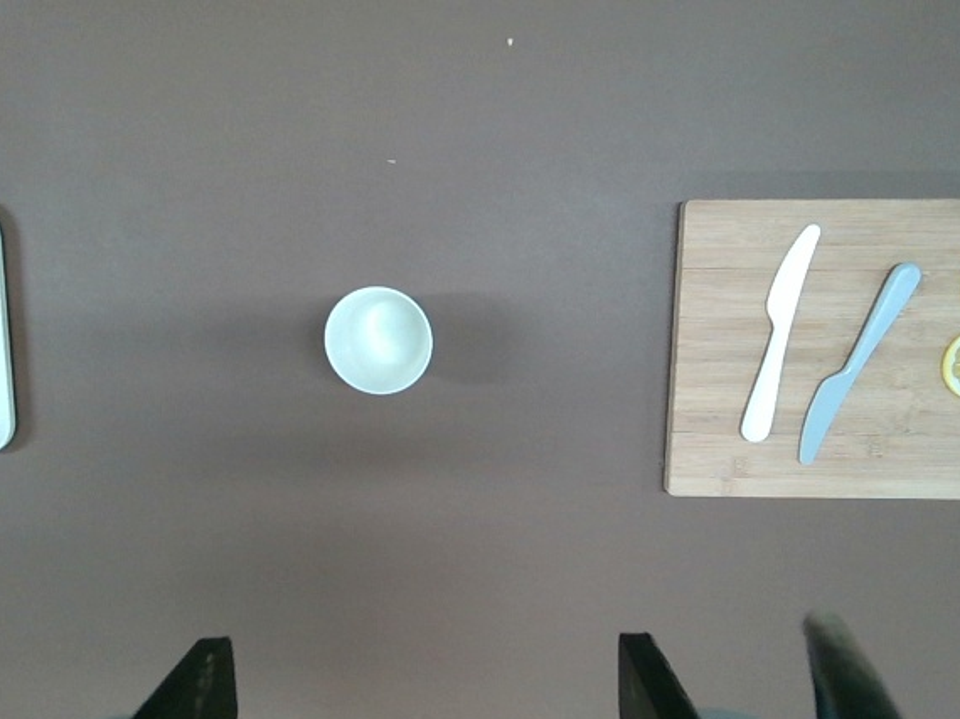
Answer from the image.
How far is the white knife located at (778,332) from where the fingertips are?
A) 208 millimeters
B) 2062 millimeters
C) 960 millimeters
D) 447 millimeters
Answer: D
